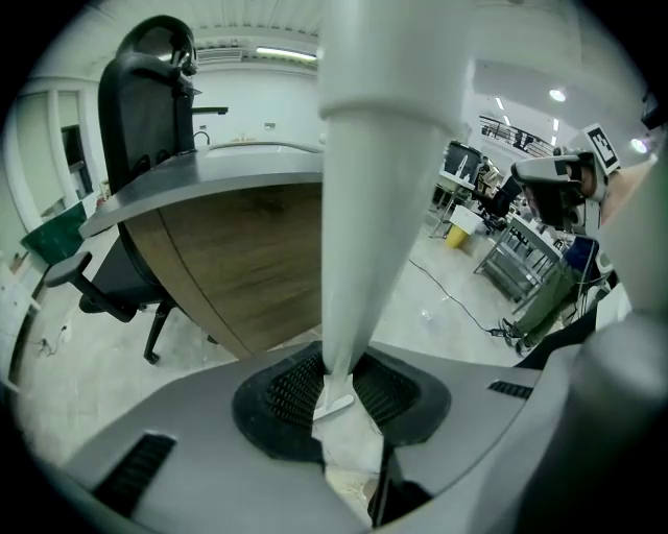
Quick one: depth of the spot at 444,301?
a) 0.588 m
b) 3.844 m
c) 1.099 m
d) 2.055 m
c)
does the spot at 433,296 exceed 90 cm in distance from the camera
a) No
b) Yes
b)
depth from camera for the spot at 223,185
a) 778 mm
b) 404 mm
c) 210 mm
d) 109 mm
d)
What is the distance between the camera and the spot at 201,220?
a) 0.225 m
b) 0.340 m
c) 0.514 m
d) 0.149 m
d)
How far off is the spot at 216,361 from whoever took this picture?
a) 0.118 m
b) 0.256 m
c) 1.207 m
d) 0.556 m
d)
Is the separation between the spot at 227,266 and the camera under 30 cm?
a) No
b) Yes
b)
